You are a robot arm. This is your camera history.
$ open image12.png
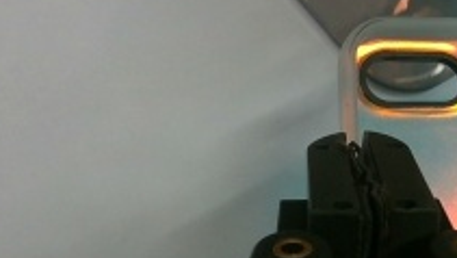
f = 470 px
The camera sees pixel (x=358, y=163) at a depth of 102 mm.
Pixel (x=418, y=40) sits 168 mm from the camera.
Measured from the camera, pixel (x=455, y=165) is 145 mm away.
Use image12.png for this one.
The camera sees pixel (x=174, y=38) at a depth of 196 mm.
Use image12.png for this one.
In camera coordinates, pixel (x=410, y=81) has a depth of 164 mm.
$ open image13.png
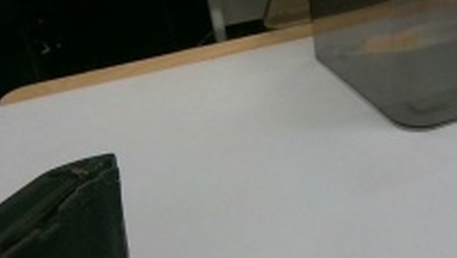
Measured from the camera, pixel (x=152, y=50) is 1774 mm away.
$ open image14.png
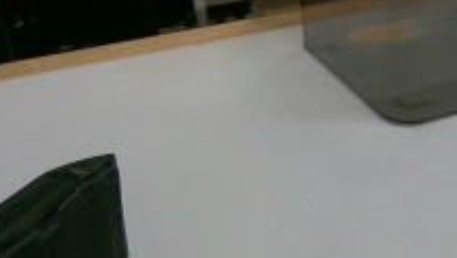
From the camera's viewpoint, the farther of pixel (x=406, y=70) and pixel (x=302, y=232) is pixel (x=406, y=70).
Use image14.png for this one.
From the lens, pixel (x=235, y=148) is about 289 mm away.
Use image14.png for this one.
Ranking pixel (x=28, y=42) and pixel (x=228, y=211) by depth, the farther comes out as pixel (x=28, y=42).
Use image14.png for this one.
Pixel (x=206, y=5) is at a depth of 1778 mm.
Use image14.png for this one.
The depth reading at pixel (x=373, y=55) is 284 mm.
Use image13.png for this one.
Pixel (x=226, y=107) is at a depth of 354 mm.
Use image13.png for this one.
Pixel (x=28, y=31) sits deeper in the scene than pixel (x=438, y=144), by 1188 mm.
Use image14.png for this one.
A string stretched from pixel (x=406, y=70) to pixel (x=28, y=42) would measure 1622 mm.
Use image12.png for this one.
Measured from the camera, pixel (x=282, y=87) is 176 mm away.
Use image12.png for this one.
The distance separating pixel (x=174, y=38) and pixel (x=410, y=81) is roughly 94 mm.
